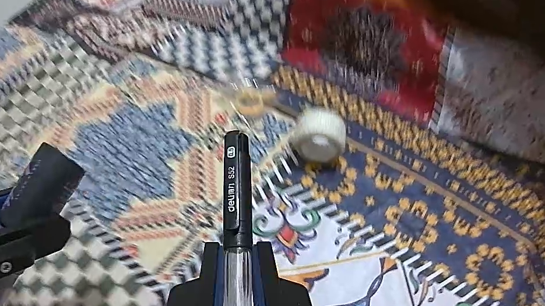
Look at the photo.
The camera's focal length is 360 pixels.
distance camera the small white roll located at column 317, row 137
I need it in centimeters.
Answer: 25
The small white roll located at column 317, row 137 less wide than 7 cm?
Answer: yes
What depth would a depth sensor at the camera report for the patchwork bedspread located at column 508, row 213? I need it in centimeters.
Answer: 22
